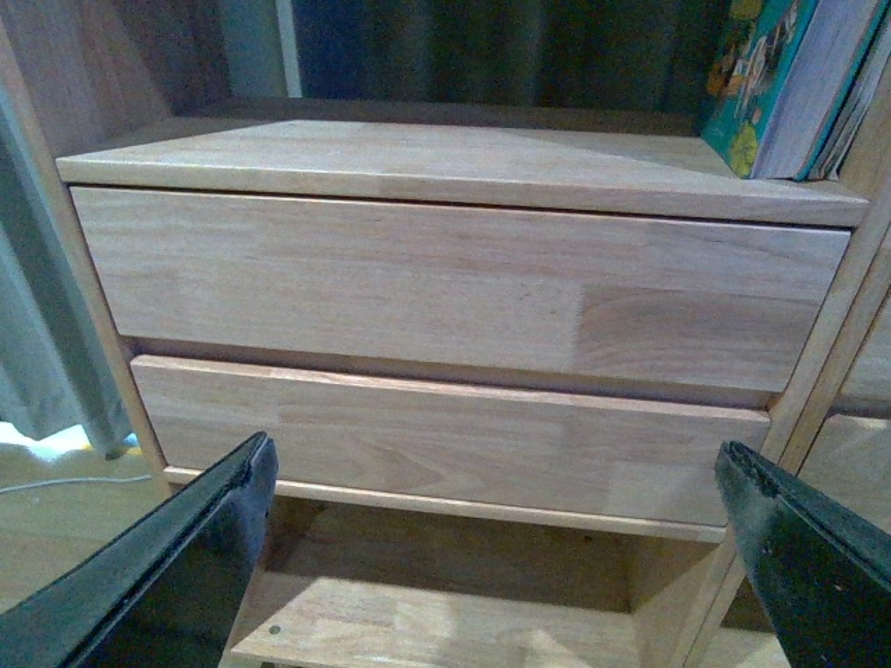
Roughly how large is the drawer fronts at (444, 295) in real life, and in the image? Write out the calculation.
True size ≈ 54.4 cm
Edge pixels: (98, 274), (813, 319)
Apparent size = √((813 - 98)² + (319 - 274)²) = 716 px
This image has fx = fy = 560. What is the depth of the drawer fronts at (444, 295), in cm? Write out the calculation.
Distance = focal length · true size / apparent size = 560 · 54.4 / 716 = 42.5 cm
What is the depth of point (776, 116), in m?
0.356
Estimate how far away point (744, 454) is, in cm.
9.5
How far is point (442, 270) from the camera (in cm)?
40.1
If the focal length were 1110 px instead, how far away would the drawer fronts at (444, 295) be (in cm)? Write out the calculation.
Distance = focal length · true size / apparent size = 1110 · 54.4 / 716 = 84.3 cm
